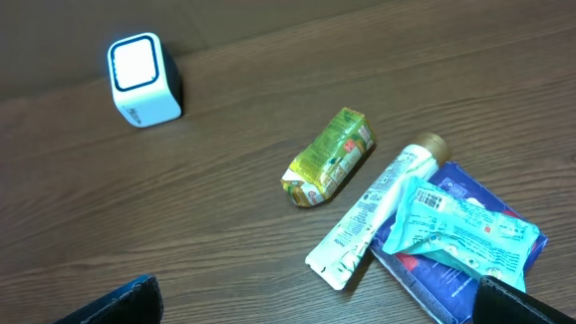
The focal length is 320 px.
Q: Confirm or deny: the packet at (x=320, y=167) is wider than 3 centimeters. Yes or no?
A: Yes.
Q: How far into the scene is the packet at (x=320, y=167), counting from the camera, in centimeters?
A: 39.1 centimeters.
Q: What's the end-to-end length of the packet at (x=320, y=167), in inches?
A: 5.3 inches.
